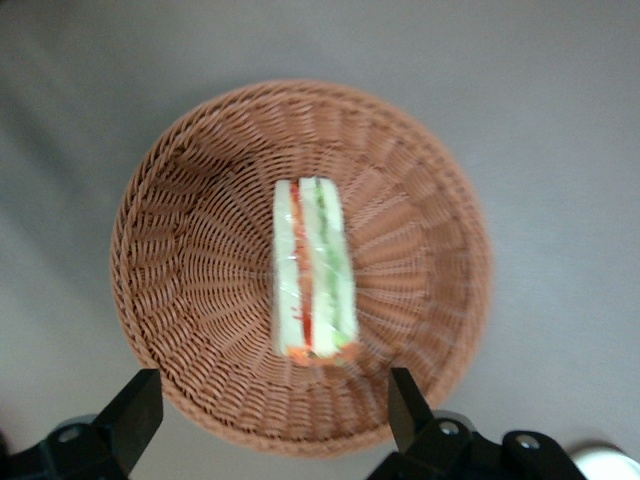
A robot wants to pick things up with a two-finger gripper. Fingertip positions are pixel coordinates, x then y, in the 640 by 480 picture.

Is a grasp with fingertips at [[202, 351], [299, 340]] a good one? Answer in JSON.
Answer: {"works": false, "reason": "finger_hits_object"}

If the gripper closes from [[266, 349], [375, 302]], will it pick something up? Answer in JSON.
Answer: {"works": true}

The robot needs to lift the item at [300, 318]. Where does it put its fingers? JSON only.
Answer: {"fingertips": [[267, 312], [372, 305]]}

